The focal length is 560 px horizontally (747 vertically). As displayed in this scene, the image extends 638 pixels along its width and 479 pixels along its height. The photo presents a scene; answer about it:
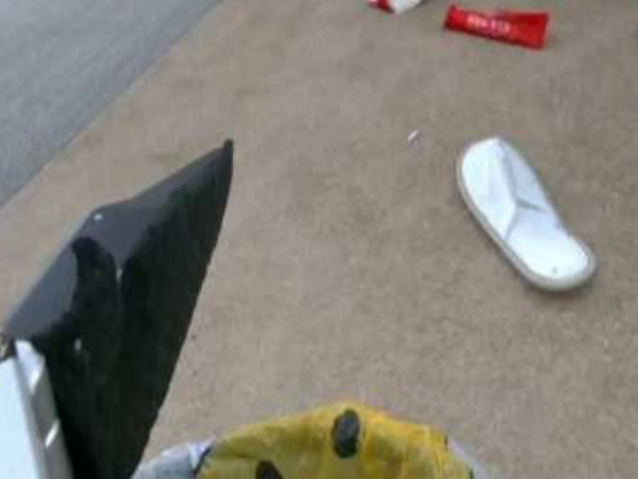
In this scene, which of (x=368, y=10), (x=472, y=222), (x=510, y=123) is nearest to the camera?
(x=472, y=222)

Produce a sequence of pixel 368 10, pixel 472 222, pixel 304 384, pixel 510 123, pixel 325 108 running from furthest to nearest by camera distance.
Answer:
pixel 368 10 > pixel 325 108 > pixel 510 123 > pixel 472 222 > pixel 304 384

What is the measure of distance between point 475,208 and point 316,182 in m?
0.259

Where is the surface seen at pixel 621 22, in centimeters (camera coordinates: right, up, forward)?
(58.9, 31.6, 100.6)

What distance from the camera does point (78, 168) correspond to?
1053mm

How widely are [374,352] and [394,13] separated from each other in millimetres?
808

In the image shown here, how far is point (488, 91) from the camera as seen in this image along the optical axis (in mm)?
933

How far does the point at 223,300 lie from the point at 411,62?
54.4cm

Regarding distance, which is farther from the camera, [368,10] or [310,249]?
[368,10]

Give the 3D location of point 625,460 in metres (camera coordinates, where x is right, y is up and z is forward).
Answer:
(0.268, -0.146, 0.468)

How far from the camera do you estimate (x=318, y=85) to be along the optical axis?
3.561 feet

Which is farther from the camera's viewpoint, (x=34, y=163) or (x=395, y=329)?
(x=34, y=163)

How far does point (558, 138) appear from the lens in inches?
31.51

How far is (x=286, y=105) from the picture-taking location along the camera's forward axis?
105.1 centimetres

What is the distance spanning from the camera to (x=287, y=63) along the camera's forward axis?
1.184 m

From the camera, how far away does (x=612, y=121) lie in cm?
79.7

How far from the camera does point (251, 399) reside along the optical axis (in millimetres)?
619

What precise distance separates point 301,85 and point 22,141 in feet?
1.793

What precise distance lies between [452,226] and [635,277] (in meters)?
0.227

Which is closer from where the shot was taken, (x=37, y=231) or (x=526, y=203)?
(x=526, y=203)

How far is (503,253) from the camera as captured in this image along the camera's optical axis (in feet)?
2.193

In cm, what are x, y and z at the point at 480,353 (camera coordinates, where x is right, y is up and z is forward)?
(17.0, -9.0, 58.2)
